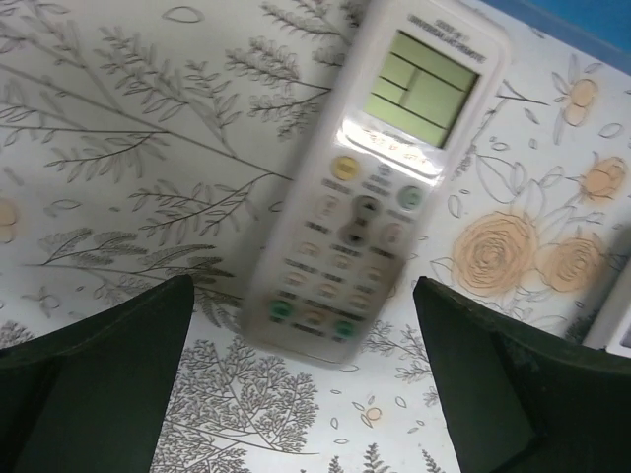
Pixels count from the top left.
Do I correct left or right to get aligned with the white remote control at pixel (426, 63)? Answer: I'd say right.
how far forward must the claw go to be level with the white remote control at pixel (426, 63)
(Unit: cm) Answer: Approximately 3.9 centimetres.
